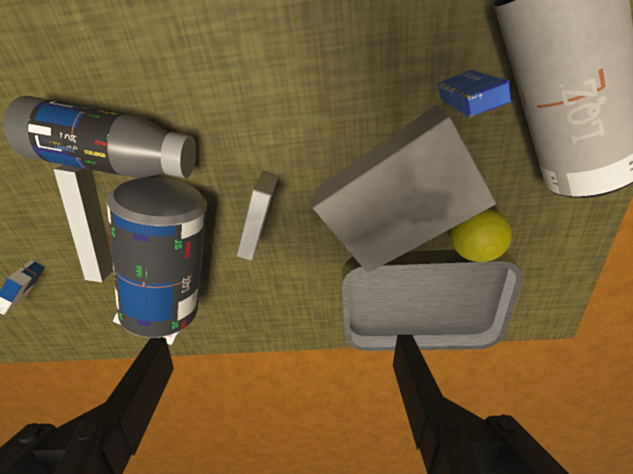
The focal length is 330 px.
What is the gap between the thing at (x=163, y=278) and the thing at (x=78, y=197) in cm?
2.8
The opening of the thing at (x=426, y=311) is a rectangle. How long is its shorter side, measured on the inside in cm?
9.8
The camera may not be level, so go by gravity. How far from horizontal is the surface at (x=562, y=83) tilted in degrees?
36
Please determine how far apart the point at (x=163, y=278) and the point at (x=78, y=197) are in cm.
9.8
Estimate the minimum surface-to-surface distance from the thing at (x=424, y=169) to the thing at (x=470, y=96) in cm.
0.5
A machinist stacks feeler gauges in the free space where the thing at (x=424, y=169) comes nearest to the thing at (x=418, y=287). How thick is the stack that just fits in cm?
0.4
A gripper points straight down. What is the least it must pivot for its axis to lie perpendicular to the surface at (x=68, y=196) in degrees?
0
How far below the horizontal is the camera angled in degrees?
58
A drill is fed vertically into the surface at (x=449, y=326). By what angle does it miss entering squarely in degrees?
0
